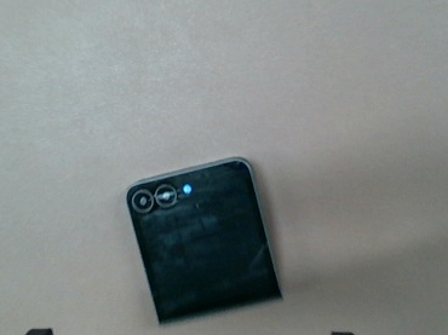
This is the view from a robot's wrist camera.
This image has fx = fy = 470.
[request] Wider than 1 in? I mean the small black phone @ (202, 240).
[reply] Yes
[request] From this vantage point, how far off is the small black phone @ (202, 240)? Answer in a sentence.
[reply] The depth of the small black phone @ (202, 240) is 26.8 cm.
